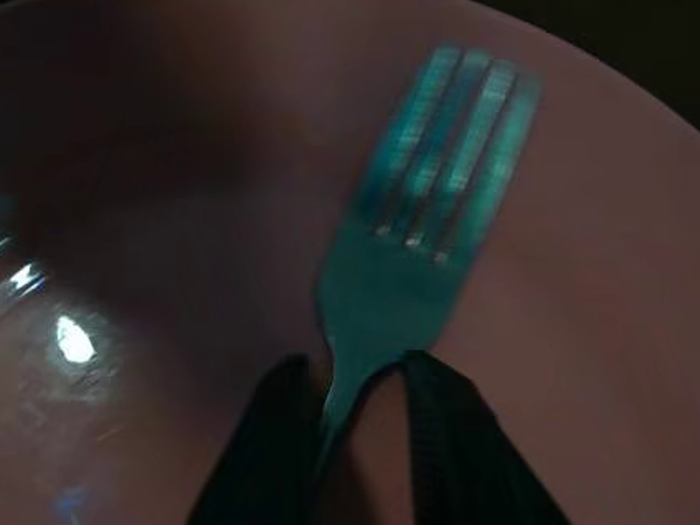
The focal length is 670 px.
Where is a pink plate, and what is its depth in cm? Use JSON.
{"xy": [2, 392], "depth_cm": 10.5}
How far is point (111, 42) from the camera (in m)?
0.108
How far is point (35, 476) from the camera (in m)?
0.103
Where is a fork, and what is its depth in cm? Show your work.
Pixel: (420, 215)
Opposite edges: (322, 429), (491, 56)
Apparent size = √((491 − 322)² + (429 − 56)²) = 409 px
True size ≈ 6.7 cm
Depth = focal length × true size / apparent size = 670 × 6.7 / 409 = 11.0 cm
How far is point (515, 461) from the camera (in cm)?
7.9
